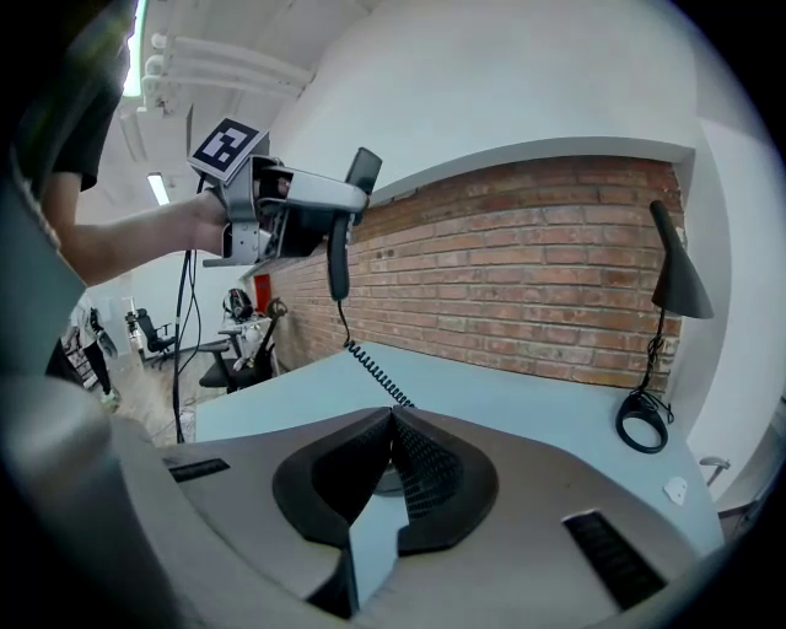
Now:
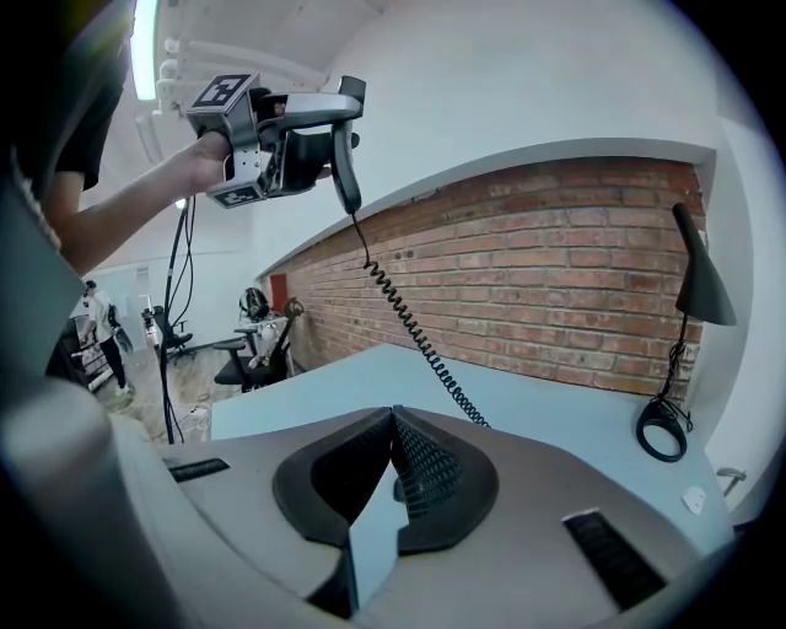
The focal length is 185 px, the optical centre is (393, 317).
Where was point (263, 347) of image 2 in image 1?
[247, 348]
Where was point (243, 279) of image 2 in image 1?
[227, 280]
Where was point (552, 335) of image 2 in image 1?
[529, 331]
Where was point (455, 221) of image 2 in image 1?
[434, 220]
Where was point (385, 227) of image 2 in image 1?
[366, 226]
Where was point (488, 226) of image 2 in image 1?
[466, 225]
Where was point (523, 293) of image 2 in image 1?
[500, 290]
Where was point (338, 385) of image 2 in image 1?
[320, 383]
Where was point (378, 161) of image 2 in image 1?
hidden
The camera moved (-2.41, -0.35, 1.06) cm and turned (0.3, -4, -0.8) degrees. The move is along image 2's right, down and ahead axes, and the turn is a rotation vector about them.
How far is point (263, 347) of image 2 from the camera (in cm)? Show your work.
Same point in image 1: (247, 348)
Lens distortion: too large to triangulate
Estimated depth ~ 157.5 cm
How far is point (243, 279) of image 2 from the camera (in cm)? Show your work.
Same point in image 1: (227, 280)
Lens distortion: too large to triangulate
Estimated depth ~ 349.4 cm
